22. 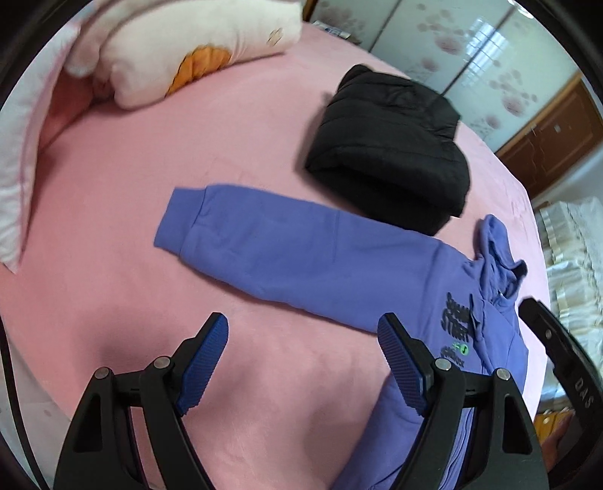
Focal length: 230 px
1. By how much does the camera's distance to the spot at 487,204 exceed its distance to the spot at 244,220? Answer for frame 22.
30.2 cm
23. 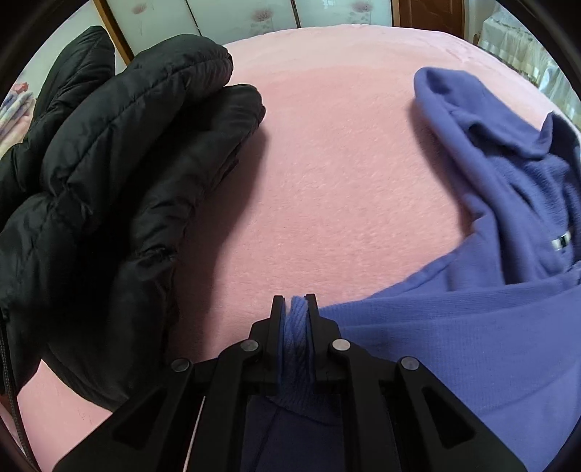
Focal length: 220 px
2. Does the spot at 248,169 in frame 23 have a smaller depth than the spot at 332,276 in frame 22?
Yes
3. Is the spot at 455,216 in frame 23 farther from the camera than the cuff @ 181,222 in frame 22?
No
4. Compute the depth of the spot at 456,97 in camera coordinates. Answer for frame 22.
124.0 cm
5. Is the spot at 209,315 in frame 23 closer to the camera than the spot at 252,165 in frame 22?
Yes
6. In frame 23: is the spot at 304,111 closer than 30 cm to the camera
Yes
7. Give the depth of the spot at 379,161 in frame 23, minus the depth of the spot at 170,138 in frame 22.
-17.9 cm
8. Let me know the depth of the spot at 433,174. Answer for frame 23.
12.7 cm
